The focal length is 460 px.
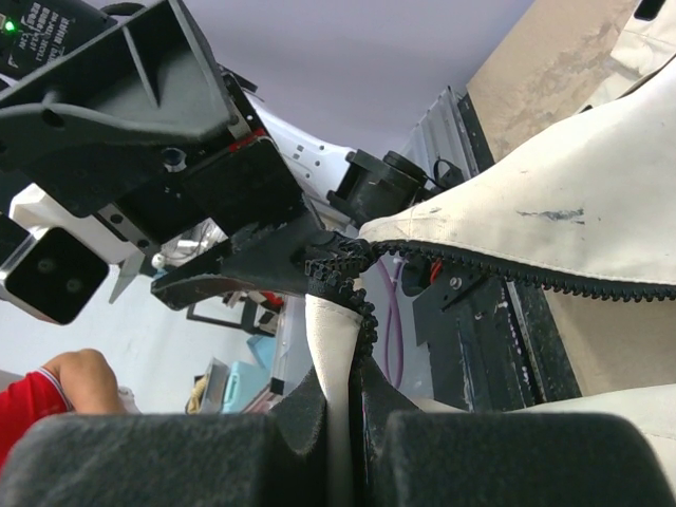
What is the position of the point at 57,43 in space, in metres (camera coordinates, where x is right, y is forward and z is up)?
(-0.150, 0.248, 0.112)

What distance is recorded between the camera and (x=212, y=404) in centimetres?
243.6

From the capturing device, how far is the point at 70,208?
0.224m

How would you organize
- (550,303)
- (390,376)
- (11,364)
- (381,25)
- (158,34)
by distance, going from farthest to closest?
(11,364), (381,25), (390,376), (550,303), (158,34)

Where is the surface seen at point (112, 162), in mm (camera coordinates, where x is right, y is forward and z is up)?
(-104, 214, 42)

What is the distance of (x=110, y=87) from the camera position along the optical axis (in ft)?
0.588

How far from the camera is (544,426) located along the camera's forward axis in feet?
0.120

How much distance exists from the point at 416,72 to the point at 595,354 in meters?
0.529

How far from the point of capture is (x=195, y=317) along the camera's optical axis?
2415 mm

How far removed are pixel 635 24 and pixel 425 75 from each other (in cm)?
35.6

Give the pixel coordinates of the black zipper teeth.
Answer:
[550,283]

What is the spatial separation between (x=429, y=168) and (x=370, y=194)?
240 millimetres

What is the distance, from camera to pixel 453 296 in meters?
0.496

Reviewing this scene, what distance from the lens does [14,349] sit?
2388 mm

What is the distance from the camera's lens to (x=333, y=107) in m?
0.769

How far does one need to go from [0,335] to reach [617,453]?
2.977 metres

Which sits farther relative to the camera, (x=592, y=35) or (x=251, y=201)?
(x=592, y=35)

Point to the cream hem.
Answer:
(334,338)

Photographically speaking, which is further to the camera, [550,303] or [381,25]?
[381,25]
